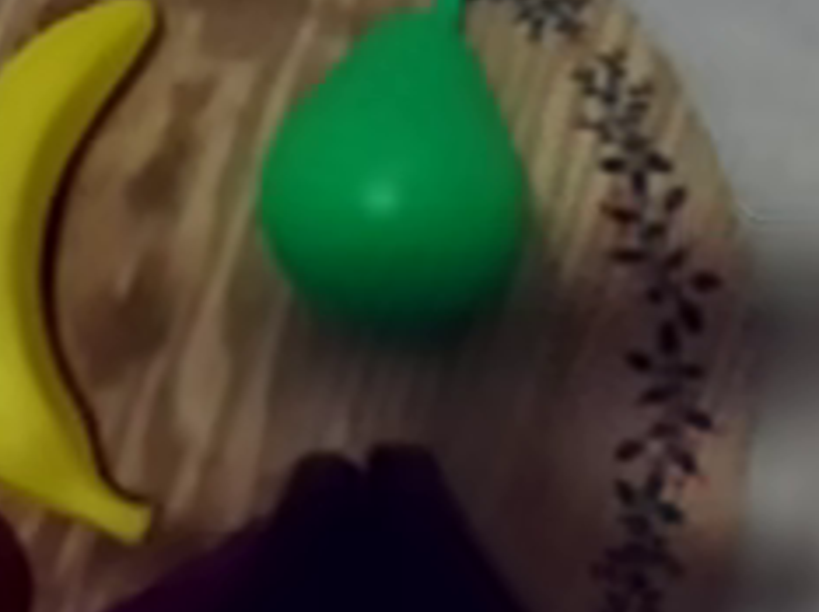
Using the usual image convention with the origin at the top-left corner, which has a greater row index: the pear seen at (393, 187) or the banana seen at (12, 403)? the banana
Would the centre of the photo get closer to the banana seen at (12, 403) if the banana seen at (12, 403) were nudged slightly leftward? no
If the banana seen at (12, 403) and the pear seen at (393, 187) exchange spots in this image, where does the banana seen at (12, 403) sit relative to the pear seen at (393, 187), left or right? right
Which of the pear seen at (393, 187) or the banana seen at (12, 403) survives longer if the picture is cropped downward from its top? the banana
